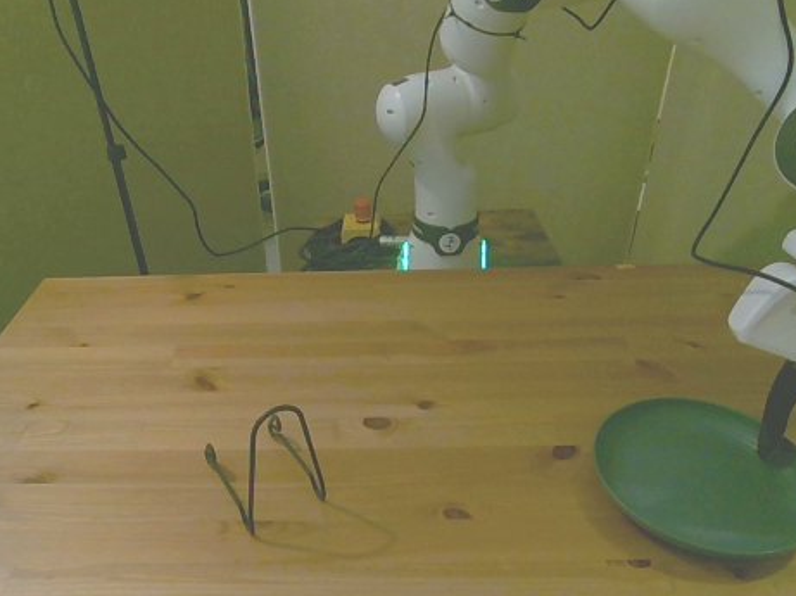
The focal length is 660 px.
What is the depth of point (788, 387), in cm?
58.8
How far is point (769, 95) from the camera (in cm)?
66.6
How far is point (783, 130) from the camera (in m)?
0.57
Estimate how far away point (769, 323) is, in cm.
56.6
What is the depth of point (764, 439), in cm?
61.0
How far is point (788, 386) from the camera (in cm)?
58.7
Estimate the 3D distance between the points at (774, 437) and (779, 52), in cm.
37.3
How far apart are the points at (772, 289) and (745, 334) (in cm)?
4.5
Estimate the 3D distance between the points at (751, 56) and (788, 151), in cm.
16.2
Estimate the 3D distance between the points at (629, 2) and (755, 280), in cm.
30.1
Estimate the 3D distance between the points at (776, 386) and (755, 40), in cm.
33.8
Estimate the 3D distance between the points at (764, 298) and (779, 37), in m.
0.28
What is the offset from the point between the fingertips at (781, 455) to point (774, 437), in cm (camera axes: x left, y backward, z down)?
1.6, 1.5, -1.9
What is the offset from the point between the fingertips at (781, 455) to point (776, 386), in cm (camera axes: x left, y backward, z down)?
1.4, 1.5, -6.6
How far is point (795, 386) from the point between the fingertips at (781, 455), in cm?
7.7
